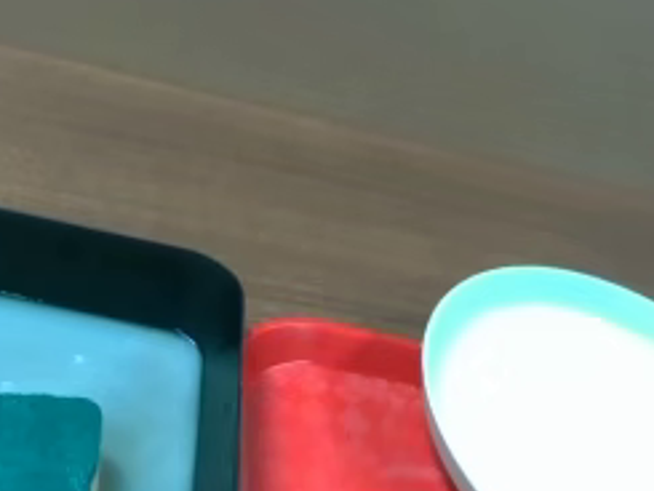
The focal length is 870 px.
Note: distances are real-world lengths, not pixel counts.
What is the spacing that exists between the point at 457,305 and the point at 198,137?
0.756 feet

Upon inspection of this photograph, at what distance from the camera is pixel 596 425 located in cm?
41.4

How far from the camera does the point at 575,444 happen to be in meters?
0.401

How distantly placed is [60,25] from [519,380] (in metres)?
0.386

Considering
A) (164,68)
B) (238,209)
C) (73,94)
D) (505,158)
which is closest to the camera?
(238,209)

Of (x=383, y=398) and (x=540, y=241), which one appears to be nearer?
(x=383, y=398)

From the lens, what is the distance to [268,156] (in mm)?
562

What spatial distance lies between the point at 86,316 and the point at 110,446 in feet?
0.242

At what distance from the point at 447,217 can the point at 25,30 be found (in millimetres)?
315

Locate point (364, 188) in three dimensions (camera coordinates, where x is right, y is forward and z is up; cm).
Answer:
(2.3, 56.2, 3.8)

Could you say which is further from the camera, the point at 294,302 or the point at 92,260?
the point at 294,302

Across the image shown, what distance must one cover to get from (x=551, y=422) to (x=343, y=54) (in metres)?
0.310

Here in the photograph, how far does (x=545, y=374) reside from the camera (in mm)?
422

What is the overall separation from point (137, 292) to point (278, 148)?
0.225m

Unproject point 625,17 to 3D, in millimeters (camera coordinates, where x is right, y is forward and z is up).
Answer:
(205, 605, 158)

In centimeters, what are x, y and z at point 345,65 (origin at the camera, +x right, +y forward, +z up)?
(1.2, 61.4, 12.8)

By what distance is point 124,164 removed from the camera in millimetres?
497

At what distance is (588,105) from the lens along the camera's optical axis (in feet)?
2.111

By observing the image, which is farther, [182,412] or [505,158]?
[505,158]

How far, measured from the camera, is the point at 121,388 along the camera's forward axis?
1.130 feet

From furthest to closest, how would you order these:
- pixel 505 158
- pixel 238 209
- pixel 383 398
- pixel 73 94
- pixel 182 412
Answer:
pixel 505 158
pixel 73 94
pixel 238 209
pixel 383 398
pixel 182 412

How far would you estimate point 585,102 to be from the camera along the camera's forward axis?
2.106 ft

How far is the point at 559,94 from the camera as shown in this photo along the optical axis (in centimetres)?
63.6
